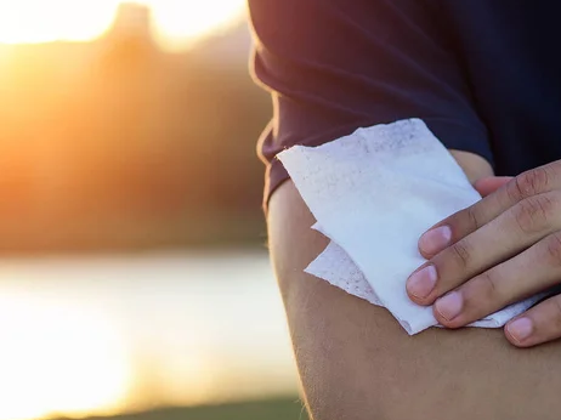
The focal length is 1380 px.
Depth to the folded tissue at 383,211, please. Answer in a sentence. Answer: The depth is 0.475 meters.
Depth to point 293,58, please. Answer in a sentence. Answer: The depth is 0.512 meters.
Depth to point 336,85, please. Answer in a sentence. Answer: The depth is 0.509 meters.
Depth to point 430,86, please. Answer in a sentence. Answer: The depth is 0.515 meters.
